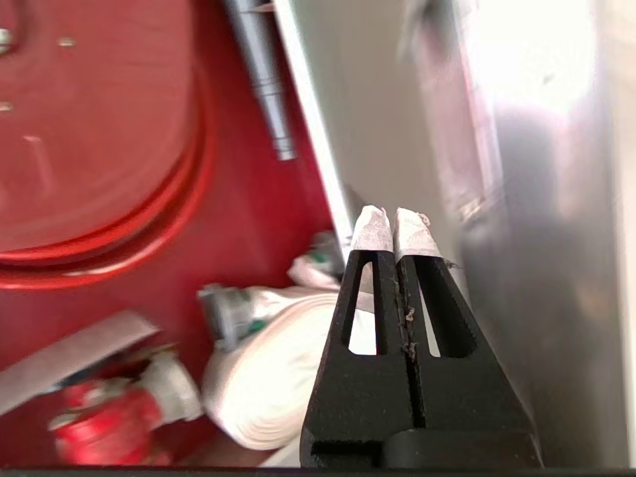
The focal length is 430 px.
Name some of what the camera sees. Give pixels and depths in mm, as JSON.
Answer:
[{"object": "grey sheet", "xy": [53, 364], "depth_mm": 540}]

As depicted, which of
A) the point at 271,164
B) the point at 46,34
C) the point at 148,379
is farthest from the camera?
the point at 271,164

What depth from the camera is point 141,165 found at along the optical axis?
0.499 m

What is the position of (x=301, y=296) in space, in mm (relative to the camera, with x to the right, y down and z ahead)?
(-27, 97, 722)

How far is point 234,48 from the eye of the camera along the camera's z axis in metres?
0.686

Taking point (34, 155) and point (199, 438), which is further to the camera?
point (199, 438)

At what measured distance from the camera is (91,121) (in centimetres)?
47.5

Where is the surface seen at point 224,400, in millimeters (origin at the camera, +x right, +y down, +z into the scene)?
(-132, 230, 618)

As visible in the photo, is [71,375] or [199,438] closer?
[71,375]

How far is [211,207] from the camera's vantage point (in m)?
0.710

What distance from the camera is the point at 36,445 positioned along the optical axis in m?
0.603

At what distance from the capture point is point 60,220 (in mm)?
468

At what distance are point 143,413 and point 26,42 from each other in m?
0.444

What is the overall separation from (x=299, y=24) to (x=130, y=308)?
469 mm

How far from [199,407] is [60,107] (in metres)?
0.416

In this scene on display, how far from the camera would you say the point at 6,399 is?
0.477m

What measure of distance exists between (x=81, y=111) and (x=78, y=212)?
4.17 inches

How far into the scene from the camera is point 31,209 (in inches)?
17.97
